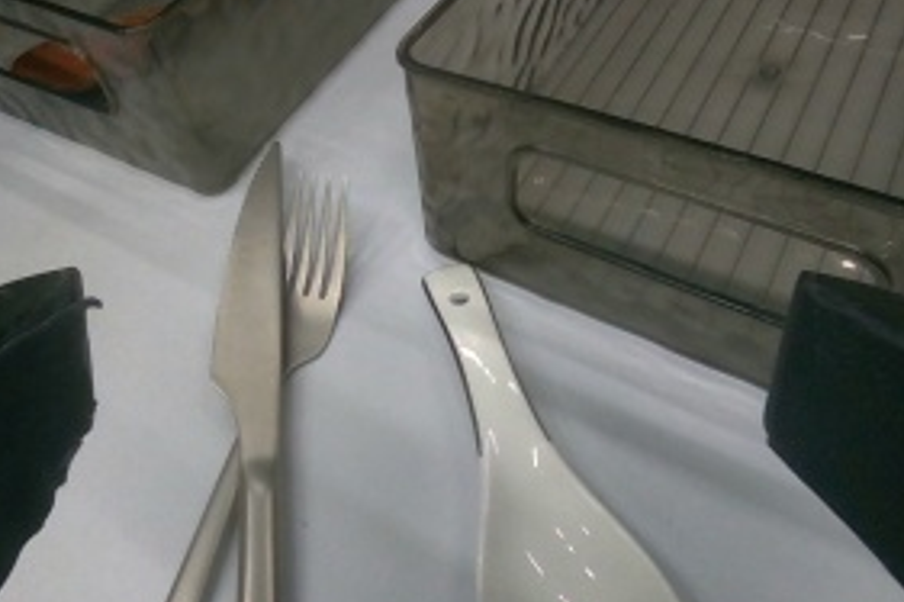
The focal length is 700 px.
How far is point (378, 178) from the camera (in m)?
0.261
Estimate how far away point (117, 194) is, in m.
0.279
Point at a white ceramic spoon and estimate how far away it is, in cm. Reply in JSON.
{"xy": [571, 581], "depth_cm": 15.9}
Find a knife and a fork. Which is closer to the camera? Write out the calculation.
Knife: at (249, 336), depth ≈ 21.4 cm
Fork: at (316, 214), depth ≈ 25.5 cm
Compare the depths: 21.4 < 25.5
Closer: knife
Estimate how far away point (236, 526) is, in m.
0.186
